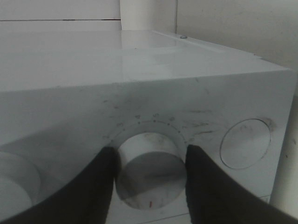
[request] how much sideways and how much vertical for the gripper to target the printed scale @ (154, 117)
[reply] 0.003 meters to the right and 0.021 meters up.
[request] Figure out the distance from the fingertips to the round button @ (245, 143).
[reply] About 0.065 meters.
